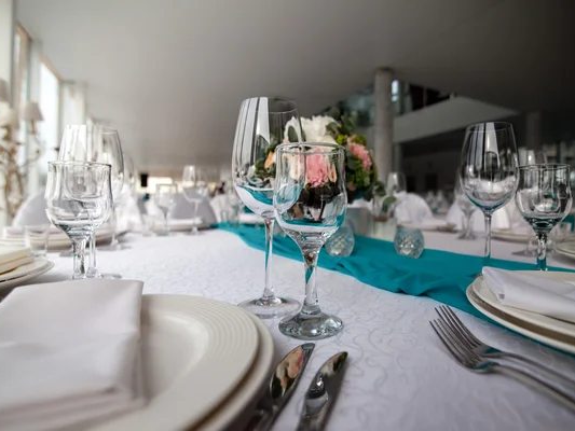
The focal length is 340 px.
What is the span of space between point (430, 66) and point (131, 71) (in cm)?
575

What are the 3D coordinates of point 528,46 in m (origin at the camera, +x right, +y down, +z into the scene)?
(4.24, -2.98, 6.19)

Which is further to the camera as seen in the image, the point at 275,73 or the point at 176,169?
the point at 176,169

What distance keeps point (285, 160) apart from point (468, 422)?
0.32 metres

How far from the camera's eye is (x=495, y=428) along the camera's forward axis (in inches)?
10.0

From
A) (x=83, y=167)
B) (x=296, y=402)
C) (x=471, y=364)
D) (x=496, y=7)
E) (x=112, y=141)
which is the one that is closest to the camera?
(x=296, y=402)

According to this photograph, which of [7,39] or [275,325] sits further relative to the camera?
[7,39]

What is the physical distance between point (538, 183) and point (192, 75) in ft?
23.3

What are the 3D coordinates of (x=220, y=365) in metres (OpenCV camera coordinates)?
(-0.05, 0.11, 0.26)

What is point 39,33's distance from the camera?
16.1ft

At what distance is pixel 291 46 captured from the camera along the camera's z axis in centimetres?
554

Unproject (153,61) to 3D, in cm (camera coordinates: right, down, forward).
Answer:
(-238, -273, 599)

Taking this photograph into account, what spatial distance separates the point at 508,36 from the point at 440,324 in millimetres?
7002

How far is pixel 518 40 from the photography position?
5897mm

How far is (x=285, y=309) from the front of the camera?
0.51m

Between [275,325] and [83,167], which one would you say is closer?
[275,325]

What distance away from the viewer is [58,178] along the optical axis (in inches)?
22.3

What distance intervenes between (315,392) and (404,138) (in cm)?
1417

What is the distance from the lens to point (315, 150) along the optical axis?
0.43 m

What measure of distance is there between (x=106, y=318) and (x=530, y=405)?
1.23 feet

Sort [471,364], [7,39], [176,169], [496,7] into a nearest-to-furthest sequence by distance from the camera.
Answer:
[471,364], [7,39], [496,7], [176,169]

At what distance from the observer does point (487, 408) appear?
0.27 m

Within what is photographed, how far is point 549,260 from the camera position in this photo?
906 mm
